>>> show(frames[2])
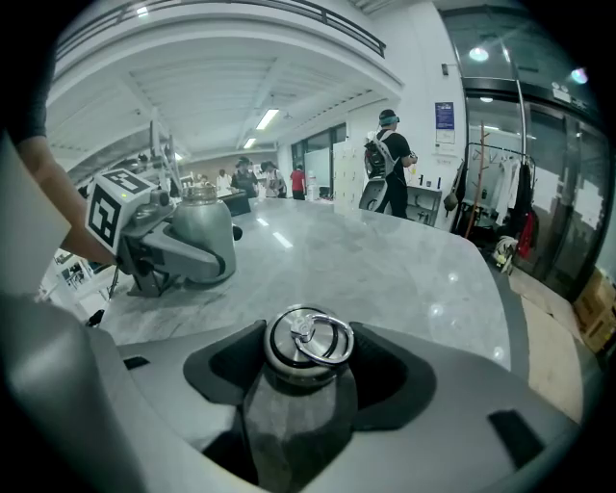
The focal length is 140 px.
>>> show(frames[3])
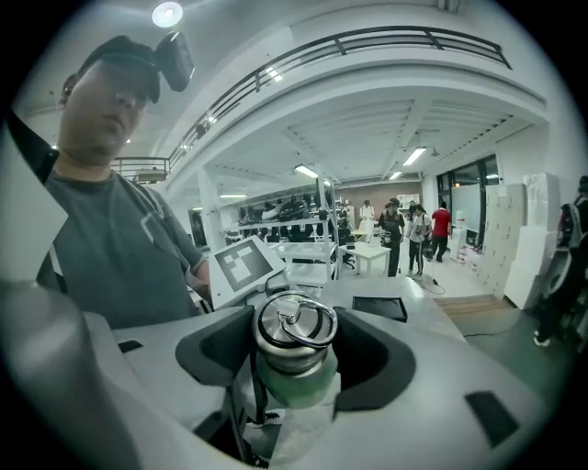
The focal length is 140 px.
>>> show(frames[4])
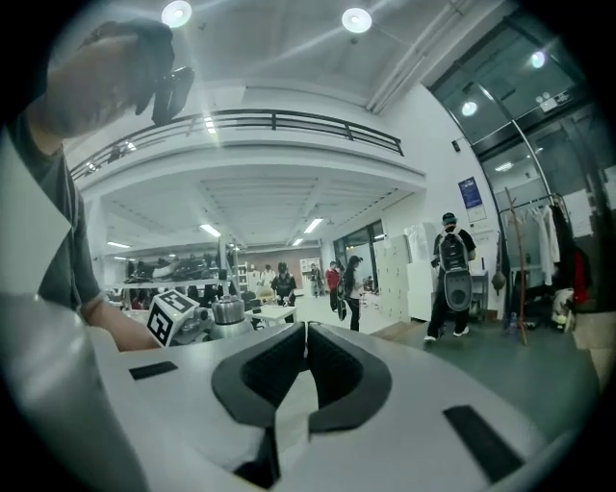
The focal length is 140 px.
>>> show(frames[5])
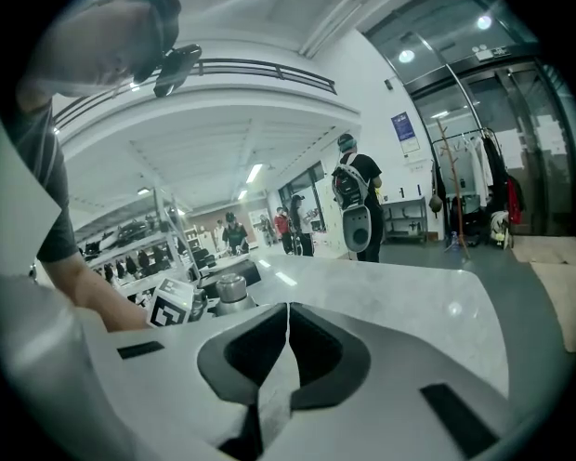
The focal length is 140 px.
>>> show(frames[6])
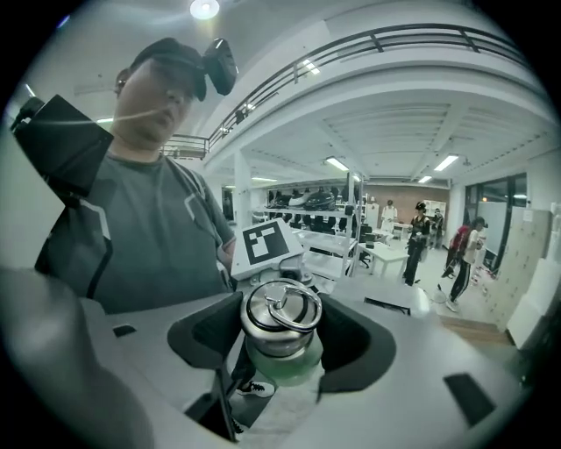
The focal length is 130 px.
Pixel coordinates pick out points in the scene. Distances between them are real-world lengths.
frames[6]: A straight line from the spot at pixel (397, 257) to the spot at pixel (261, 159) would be 394.7 cm long.
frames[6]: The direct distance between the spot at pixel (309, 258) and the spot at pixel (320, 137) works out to 243.9 cm.
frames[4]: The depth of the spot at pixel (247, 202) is 286.5 cm.
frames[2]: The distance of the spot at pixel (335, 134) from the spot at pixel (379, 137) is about 313.1 cm.
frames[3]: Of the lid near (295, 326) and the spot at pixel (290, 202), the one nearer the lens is the lid near (295, 326).
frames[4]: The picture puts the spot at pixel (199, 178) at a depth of 146.0 cm.
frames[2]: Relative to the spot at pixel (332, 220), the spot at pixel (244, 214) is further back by 15.1 cm.
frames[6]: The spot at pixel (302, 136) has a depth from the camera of 238.1 cm.
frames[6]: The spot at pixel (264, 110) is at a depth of 163.4 cm.
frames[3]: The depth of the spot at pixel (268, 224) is 183.6 cm.
